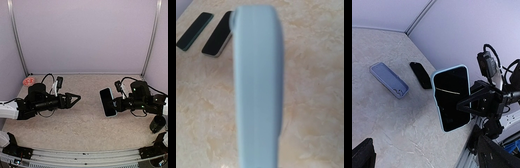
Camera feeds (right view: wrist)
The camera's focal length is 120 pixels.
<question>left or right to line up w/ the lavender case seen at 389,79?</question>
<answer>It's left for the lavender case seen at 389,79.</answer>
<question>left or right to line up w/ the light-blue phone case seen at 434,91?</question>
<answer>It's right for the light-blue phone case seen at 434,91.</answer>
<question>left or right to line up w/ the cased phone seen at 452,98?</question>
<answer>It's right for the cased phone seen at 452,98.</answer>
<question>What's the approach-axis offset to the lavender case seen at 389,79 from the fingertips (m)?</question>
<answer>I'd say 0.326m.</answer>
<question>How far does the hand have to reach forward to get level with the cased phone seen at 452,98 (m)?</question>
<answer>0.141m ahead.</answer>
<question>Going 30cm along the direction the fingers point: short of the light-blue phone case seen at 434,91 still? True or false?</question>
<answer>false</answer>
